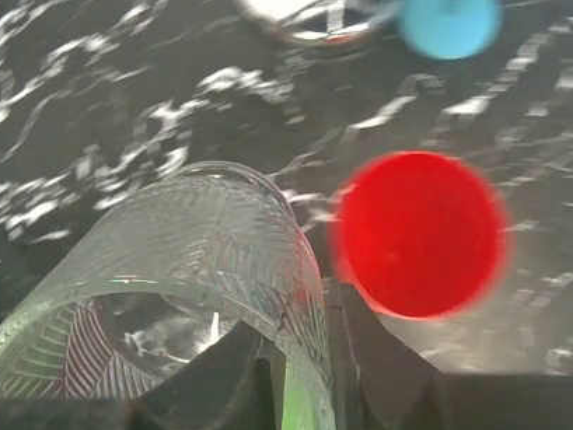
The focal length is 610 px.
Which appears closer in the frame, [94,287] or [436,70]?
[94,287]

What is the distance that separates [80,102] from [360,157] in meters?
0.225

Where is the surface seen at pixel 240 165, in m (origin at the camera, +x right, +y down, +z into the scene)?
(-0.035, -0.038, 0.471)

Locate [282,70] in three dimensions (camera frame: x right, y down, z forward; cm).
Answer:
(-0.3, -11.3, 47.9)

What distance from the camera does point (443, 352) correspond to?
0.443 metres

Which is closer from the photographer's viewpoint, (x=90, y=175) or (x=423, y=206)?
(x=423, y=206)

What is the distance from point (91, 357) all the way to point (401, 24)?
39.8cm

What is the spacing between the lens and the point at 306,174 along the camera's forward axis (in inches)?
18.39

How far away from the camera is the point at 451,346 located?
0.443 meters

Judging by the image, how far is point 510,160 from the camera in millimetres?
458

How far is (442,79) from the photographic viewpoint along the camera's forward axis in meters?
0.470

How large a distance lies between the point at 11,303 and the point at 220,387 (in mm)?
429

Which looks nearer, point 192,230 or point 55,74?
point 192,230

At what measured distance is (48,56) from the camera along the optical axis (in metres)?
0.494

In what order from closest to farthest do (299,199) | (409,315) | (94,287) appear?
(94,287)
(409,315)
(299,199)

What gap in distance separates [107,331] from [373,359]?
0.090 meters

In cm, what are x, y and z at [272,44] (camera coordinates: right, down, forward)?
(-1.1, -13.5, 48.3)

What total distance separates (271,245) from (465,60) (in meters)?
0.386

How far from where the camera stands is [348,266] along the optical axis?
0.298 metres

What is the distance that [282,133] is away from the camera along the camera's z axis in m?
0.473

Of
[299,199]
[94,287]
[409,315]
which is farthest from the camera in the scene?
[299,199]

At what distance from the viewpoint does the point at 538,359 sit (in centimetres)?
43.7

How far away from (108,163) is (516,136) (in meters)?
0.316
